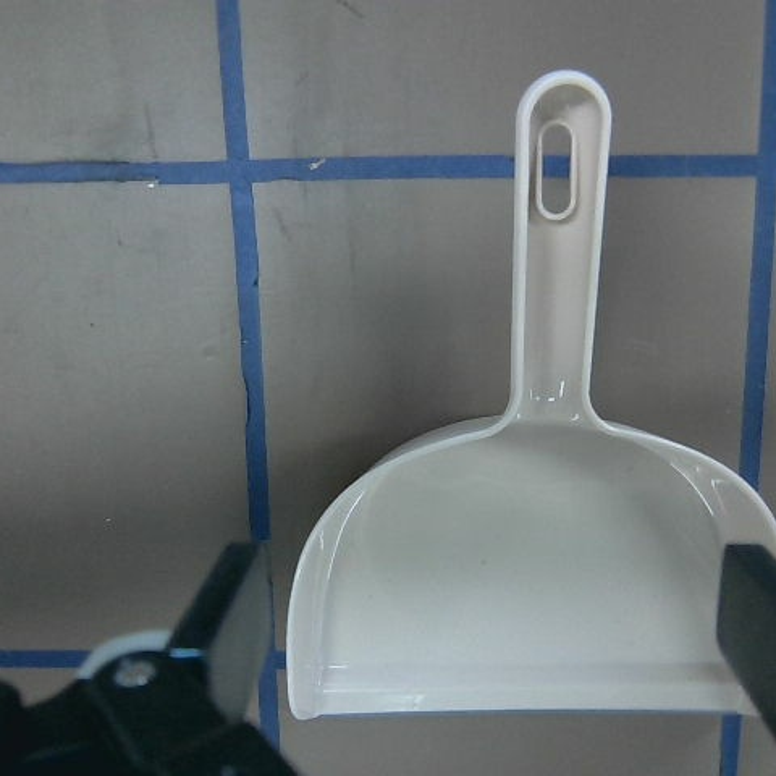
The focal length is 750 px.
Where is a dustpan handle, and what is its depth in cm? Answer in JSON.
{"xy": [558, 233], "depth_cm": 33.8}
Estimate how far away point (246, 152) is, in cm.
34.1
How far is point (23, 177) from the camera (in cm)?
34.7
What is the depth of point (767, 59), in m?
0.325
